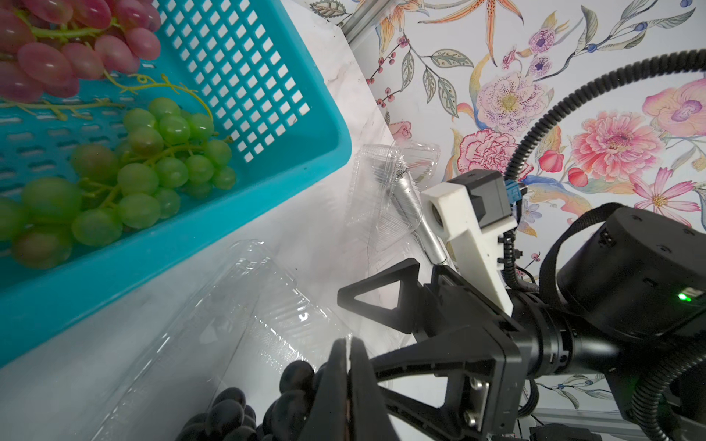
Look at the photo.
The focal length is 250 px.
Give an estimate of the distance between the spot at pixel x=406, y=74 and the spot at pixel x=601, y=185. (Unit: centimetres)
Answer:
roughly 44.4cm
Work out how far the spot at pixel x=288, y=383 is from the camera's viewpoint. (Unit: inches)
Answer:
roughly 4.3in
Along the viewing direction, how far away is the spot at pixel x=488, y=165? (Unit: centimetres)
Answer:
roughly 54.8cm
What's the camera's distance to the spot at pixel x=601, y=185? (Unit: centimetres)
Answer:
roughly 46.5cm
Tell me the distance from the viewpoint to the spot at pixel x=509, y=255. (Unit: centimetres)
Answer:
roughly 17.3cm
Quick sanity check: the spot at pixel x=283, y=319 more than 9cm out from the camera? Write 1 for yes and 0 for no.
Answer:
1
